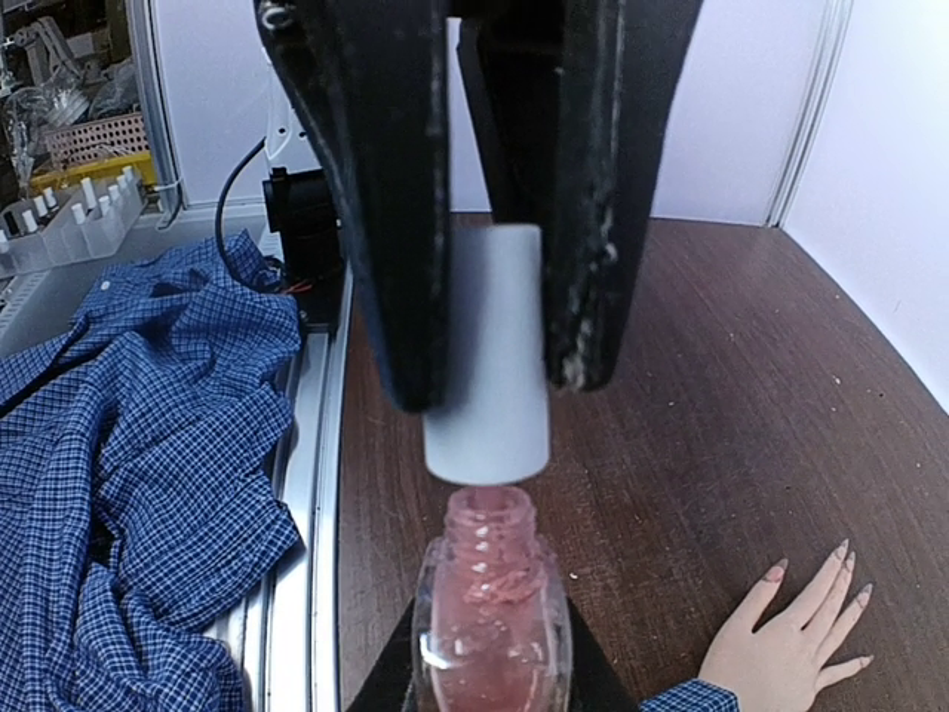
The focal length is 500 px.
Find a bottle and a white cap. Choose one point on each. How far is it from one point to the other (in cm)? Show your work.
Bottle: at (493, 645), depth: about 5.8 cm
White cap: at (490, 433), depth: about 5.7 cm
Difference across the image: about 2.9 cm
Depth difference = 5.8 - 5.7 = 0.1 cm
Distance = sqrt(difference across the image^2 + depth difference^2) = sqrt(2.9^2 + 0.1^2) = 2.9 cm
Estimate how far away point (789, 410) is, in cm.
43.9
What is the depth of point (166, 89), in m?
0.533
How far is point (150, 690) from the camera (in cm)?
16.8
